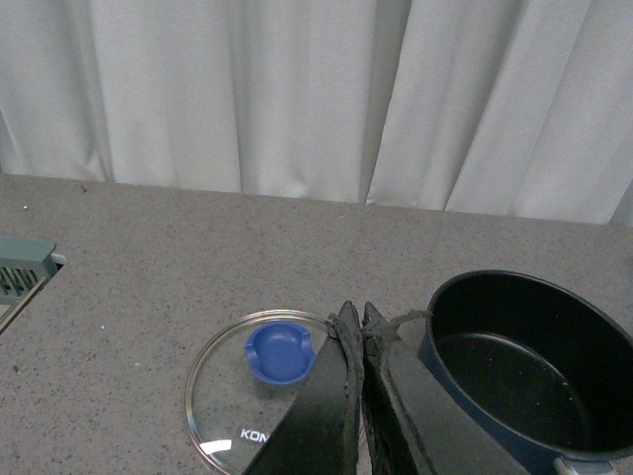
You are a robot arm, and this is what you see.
Of the point at (521,389) and the point at (43,262), the more remote from the camera is the point at (43,262).
Of the point at (612,352) and the point at (483,335), the lower depth value goes to the point at (612,352).
The range from the camera to the point at (113,323) is forty centimetres.
Of the point at (537,352) and the point at (85,200), the one farther from the camera is the point at (85,200).
Taking depth into account, the point at (113,323) and the point at (521,389) are forty-one centimetres apart.
